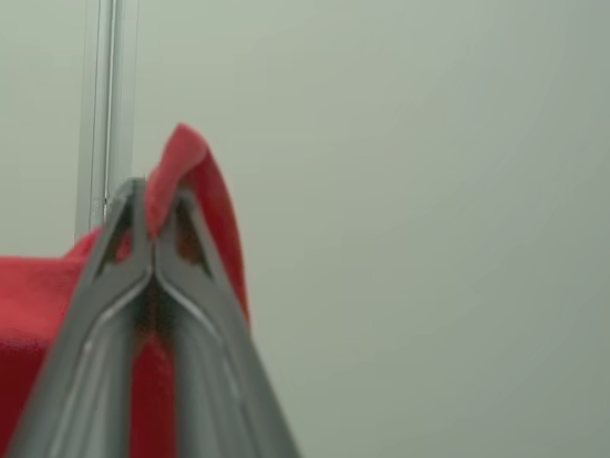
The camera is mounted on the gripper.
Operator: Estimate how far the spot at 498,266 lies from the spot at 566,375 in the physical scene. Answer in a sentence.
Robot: The distance separating the spot at 566,375 and the spot at 498,266 is roughly 15.2 centimeters.
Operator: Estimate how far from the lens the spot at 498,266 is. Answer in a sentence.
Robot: As far as I can tell, the spot at 498,266 is 76.5 centimeters from the camera.
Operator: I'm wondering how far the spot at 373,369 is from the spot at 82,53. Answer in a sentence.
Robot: The distance of the spot at 82,53 from the spot at 373,369 is about 56.5 centimeters.
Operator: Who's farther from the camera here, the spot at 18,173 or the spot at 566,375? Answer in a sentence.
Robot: When the spot at 18,173 and the spot at 566,375 are compared by camera distance, the farther is the spot at 566,375.
